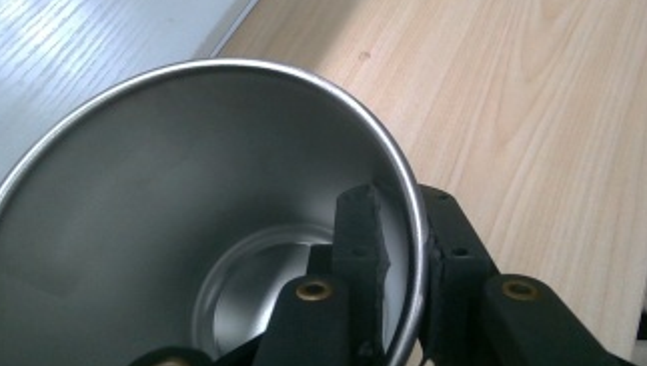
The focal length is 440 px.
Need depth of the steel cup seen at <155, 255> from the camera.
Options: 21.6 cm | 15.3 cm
15.3 cm
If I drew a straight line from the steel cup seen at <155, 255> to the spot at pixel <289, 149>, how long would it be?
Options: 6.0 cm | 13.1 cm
6.0 cm
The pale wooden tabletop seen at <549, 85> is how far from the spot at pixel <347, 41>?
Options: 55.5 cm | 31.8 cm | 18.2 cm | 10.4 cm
10.4 cm
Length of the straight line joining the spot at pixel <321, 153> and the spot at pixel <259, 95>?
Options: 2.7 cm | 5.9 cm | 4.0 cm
2.7 cm
